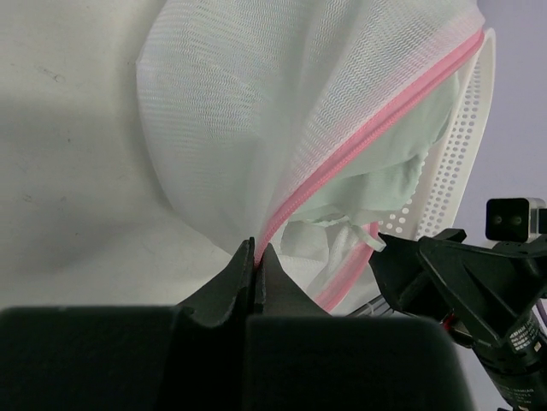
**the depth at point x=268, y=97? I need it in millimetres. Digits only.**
135

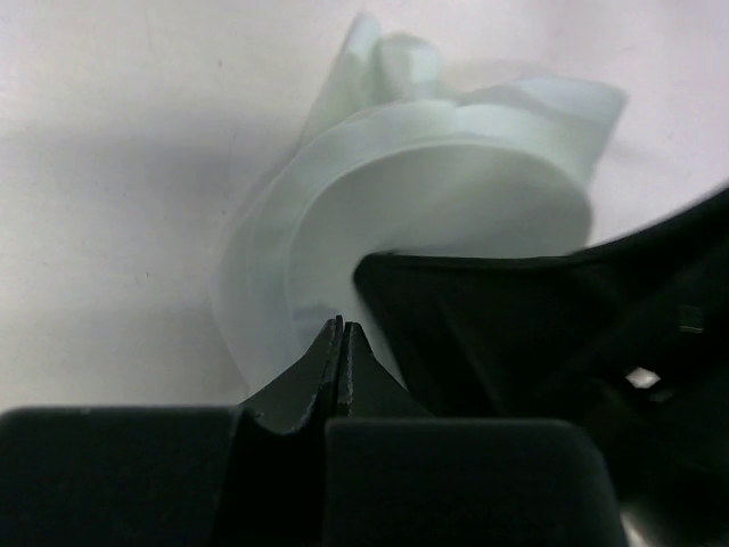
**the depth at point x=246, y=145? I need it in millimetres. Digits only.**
152

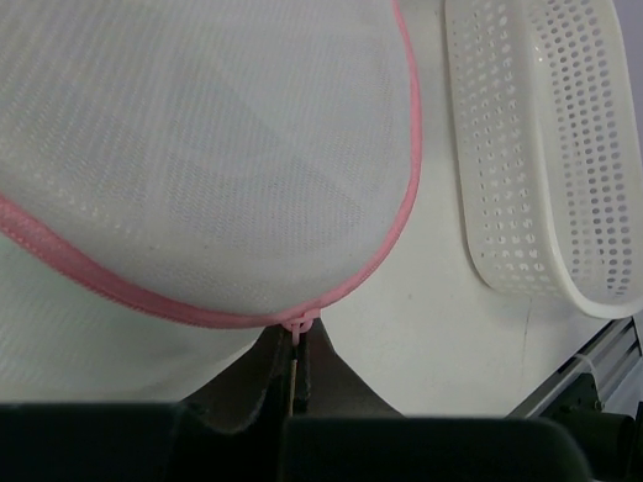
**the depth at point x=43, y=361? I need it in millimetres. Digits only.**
199

